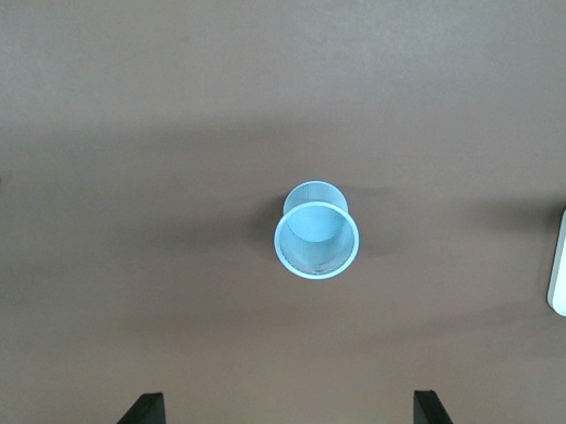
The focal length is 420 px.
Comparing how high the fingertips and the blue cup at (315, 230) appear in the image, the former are lower.
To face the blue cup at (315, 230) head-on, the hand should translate 12 millimeters right and 34 millimeters up.
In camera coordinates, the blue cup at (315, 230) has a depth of 541 millimeters.
